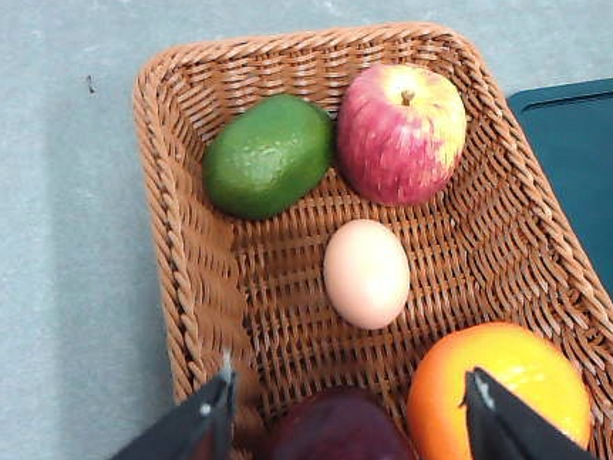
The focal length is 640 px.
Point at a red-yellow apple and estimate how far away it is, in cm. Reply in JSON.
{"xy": [403, 121], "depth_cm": 32.7}
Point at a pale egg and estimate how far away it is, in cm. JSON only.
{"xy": [364, 264], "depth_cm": 31.7}
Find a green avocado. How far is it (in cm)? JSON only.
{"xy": [270, 155], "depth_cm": 33.0}
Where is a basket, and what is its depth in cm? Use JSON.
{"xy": [491, 245], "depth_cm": 35.5}
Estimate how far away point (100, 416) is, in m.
0.314
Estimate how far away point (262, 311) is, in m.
0.338
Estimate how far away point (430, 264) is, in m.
0.366
